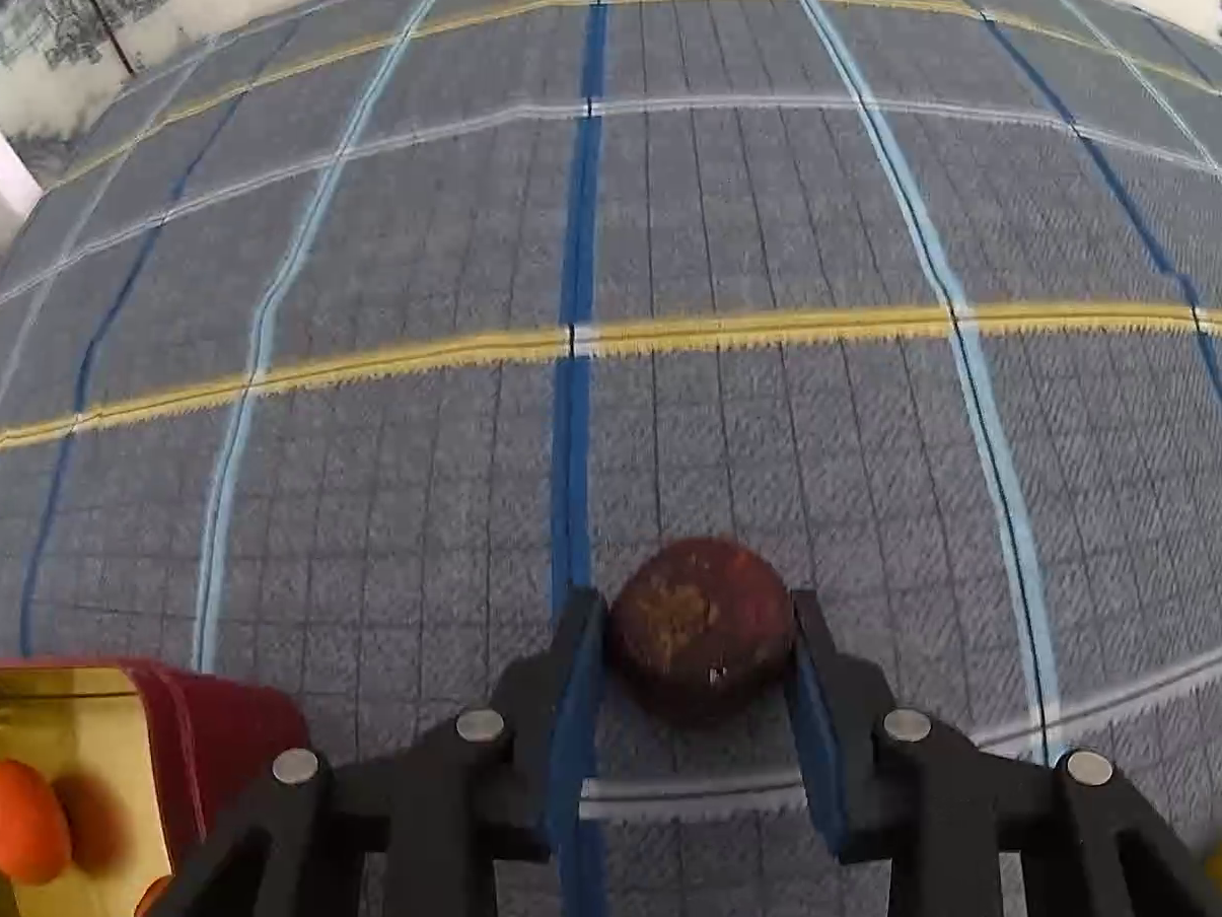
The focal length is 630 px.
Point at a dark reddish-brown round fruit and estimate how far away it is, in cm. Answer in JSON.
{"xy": [700, 628], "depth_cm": 10.6}
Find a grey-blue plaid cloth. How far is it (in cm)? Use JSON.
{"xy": [738, 213], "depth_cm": 17.9}
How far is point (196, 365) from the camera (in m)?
0.159
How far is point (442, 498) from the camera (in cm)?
14.0
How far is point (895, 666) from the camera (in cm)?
12.3
